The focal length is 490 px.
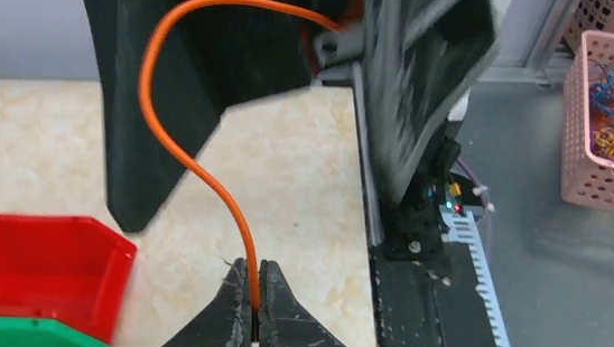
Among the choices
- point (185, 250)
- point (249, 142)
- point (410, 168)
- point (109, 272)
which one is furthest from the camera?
point (249, 142)

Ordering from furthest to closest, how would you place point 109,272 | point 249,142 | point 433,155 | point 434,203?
point 249,142 → point 434,203 → point 433,155 → point 109,272

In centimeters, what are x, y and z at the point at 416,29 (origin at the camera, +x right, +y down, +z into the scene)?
(2.6, -3.5, 12.5)

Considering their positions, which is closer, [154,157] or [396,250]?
[154,157]

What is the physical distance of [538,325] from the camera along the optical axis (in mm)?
522

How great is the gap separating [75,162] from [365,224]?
0.405 meters

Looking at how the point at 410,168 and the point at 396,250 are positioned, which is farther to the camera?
the point at 396,250

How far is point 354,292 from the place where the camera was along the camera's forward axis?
53.8cm

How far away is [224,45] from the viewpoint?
0.583 feet

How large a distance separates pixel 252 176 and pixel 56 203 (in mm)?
259

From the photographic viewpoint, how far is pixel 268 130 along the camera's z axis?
71.6 centimetres

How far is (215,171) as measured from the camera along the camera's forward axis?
653 mm

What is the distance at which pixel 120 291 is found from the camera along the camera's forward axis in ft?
1.580

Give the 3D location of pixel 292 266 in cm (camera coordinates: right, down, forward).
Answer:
(-1.7, 10.8, 55.2)

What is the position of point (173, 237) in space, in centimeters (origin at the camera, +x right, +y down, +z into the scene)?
(-16.4, 7.8, 57.4)

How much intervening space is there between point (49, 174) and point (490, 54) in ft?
2.077

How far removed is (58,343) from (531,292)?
0.495m

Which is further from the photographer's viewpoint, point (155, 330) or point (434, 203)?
point (434, 203)

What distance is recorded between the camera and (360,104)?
768mm

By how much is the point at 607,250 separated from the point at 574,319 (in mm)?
117

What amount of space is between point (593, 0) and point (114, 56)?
870 millimetres

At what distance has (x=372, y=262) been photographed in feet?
1.872

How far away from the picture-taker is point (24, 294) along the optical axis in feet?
1.644
